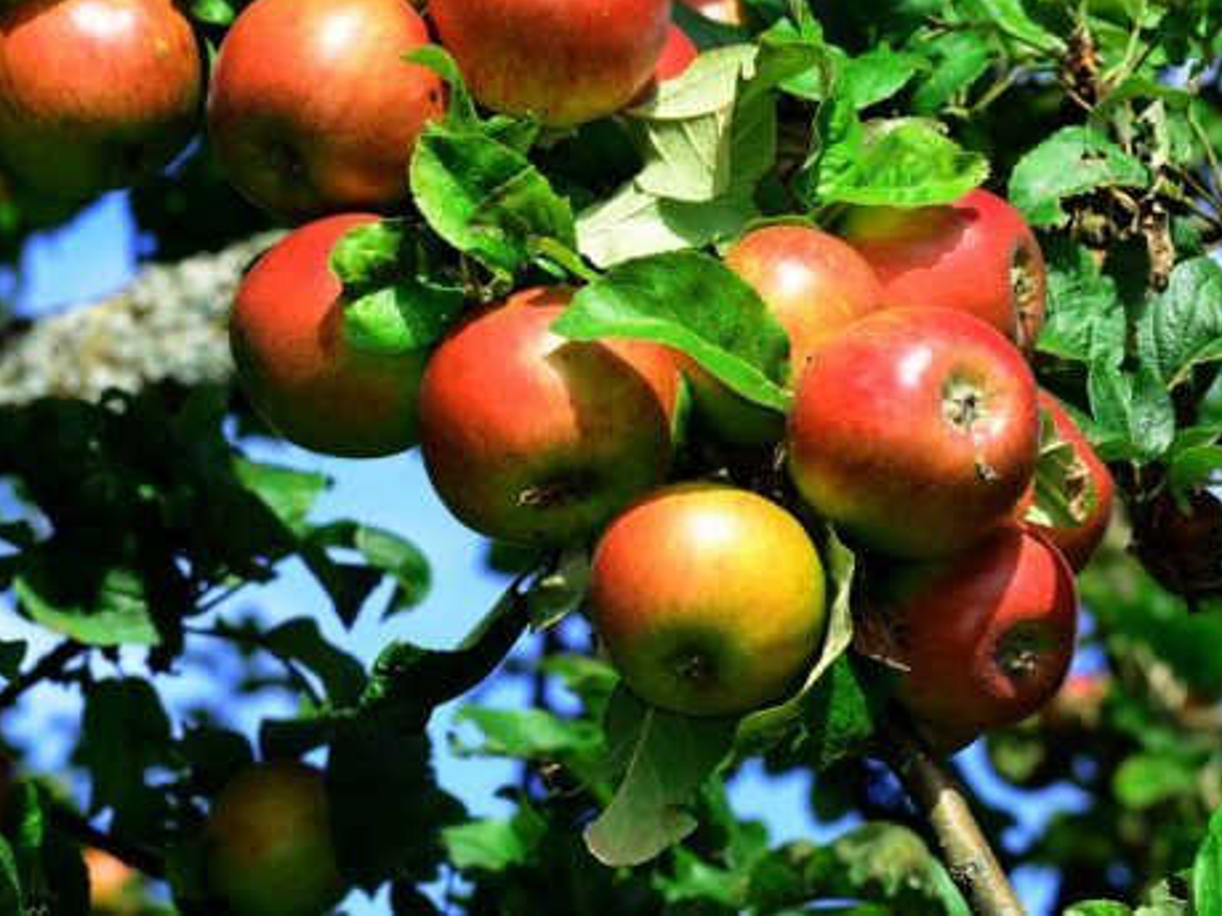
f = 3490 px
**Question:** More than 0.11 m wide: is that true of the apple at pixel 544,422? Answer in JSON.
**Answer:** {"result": false}

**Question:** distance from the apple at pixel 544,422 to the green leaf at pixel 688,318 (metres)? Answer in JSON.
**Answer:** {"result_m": 0.05}

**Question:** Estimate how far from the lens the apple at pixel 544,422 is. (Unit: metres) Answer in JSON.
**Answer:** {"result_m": 0.96}

